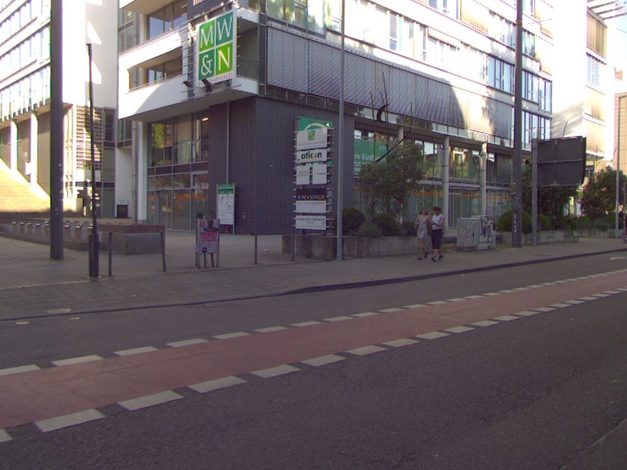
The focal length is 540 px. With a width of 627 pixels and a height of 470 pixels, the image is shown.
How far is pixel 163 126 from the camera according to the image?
98.6 feet

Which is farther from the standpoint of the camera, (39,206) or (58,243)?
(39,206)

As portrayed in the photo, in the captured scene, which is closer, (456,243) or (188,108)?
(456,243)

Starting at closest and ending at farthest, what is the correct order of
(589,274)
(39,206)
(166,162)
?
(589,274) < (166,162) < (39,206)

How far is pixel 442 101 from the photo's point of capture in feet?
117

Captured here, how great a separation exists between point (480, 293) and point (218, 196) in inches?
662

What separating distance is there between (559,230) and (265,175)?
52.0 ft

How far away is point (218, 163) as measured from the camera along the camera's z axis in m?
26.3

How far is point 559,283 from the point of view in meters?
13.2

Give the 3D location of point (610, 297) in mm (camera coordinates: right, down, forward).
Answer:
(5587, 1118, 10947)

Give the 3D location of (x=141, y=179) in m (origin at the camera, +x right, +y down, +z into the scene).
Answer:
(-10.33, -3.21, 31.38)

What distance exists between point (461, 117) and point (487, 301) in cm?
2936

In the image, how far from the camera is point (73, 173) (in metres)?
41.4

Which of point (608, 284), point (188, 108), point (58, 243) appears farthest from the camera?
point (188, 108)

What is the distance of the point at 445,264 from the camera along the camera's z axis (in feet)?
55.7

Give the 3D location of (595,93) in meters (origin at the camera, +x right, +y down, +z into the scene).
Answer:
(27.62, -13.52, 56.22)

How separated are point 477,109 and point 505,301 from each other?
1233 inches

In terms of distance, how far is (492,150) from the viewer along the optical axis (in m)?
46.2

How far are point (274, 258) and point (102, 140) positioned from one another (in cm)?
3261

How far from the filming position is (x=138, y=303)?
9597 mm

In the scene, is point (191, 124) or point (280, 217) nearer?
point (280, 217)

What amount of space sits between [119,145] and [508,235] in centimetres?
3141

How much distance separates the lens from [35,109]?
4411 cm
